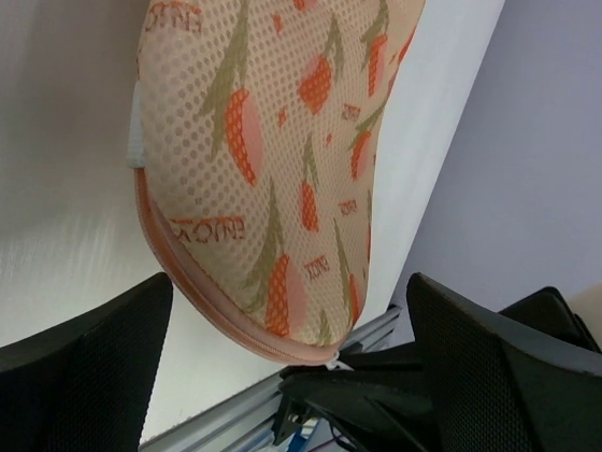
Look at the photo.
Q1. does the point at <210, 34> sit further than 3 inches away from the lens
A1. yes

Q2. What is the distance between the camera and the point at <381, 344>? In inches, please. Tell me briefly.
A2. Somewhere near 28.0 inches.

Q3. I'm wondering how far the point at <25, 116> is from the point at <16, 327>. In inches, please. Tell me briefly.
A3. Looks like 3.0 inches.

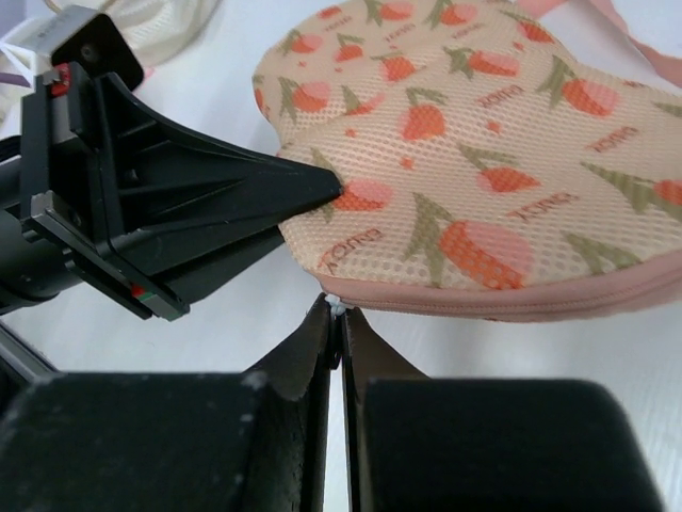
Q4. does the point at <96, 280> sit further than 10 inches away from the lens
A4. no

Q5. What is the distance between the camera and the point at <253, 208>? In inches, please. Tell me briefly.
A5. Somewhere near 6.0 inches.

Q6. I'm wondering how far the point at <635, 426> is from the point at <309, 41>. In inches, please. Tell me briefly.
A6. Looks like 11.0 inches.

